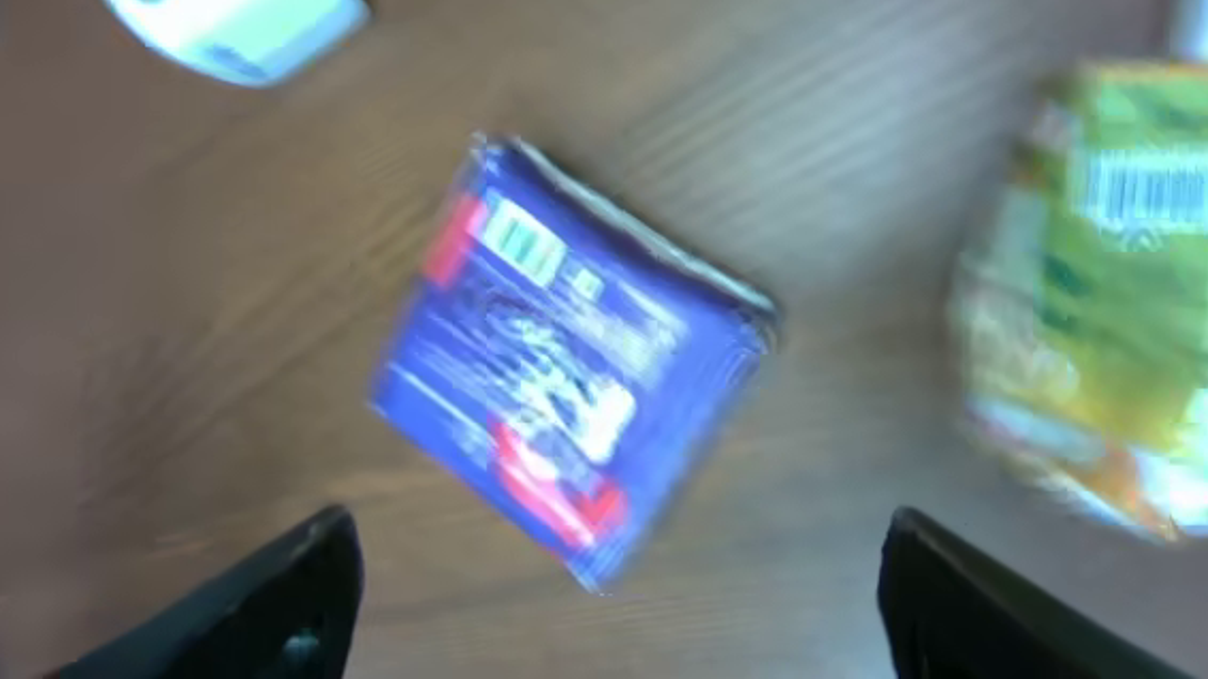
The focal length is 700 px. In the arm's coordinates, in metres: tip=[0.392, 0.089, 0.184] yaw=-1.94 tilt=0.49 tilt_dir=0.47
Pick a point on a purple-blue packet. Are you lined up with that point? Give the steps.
Purple-blue packet: pixel (583, 344)
Spot straight below the gripper: (801, 330)
Offset right in the image ≈ -0.068 m
Offset up in the image ≈ -0.001 m
Image right, in the arm's axes = (cos(yaw), sin(yaw)) = (cos(-1.94), sin(-1.94)) = (-0.361, -0.933)
Image up, in the arm's axes = (-sin(yaw), cos(yaw)) = (0.933, -0.361)
Move = offset right * image right + offset up * image up = -0.068 * (-0.361, -0.933) + (-0.001) * (0.933, -0.361) = (0.024, 0.064) m
Goal = tip + move = (0.392, 0.089) + (0.024, 0.064) = (0.416, 0.153) m
Length of the move = sqrt(0.024^2 + 0.064^2) = 0.068 m
Lined up (within 0.02 m)? 0.068 >= 0.02, so no
